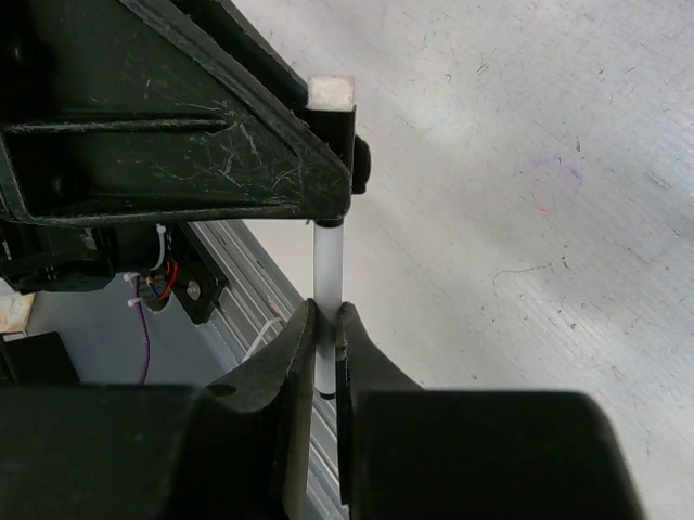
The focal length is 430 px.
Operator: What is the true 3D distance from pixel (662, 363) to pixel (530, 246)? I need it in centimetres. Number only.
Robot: 8.0
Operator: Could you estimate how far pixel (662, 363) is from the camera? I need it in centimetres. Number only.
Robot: 19.6
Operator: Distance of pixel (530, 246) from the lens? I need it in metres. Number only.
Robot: 0.225
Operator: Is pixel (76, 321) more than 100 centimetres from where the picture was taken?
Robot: no
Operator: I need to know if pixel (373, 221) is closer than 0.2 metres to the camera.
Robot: no
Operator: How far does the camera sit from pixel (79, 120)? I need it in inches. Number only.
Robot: 4.0
